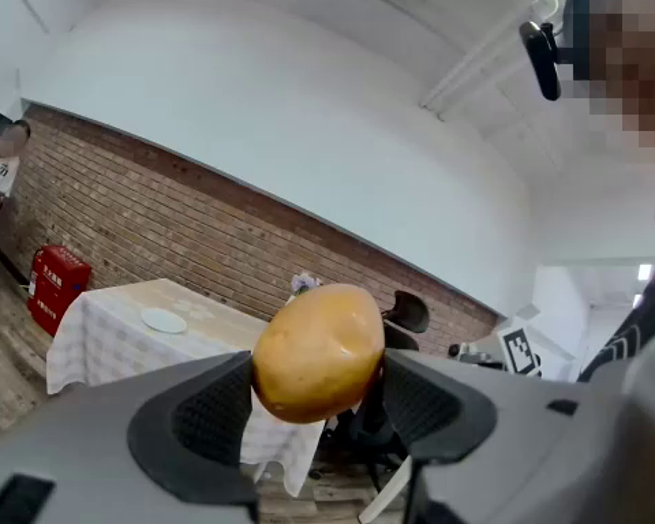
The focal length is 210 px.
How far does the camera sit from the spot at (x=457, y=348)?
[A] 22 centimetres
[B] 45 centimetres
[A]

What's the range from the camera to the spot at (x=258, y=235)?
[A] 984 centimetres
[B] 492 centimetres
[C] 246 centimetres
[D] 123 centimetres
[D]

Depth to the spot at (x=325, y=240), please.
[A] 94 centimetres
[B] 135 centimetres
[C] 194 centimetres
[B]

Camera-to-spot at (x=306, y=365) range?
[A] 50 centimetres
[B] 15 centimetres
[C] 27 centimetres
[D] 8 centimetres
[D]

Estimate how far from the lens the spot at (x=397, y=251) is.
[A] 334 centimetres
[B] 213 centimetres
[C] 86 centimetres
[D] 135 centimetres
[D]

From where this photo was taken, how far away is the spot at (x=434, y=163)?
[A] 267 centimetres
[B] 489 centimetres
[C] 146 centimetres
[C]

